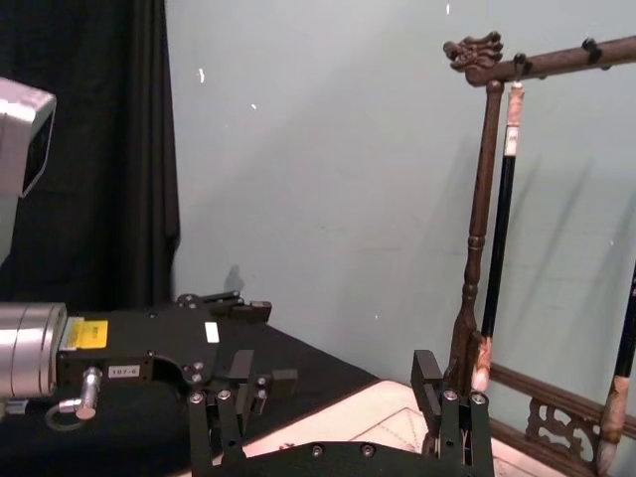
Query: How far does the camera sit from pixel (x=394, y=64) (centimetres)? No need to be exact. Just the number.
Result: 48
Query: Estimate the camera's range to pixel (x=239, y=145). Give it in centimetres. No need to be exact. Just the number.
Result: 72
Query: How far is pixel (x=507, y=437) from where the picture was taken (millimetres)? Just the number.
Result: 300
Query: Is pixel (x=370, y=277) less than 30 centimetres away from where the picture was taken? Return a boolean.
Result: false
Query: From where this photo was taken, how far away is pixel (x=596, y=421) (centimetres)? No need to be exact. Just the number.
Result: 25
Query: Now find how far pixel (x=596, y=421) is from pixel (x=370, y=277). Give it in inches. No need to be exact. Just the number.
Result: 12
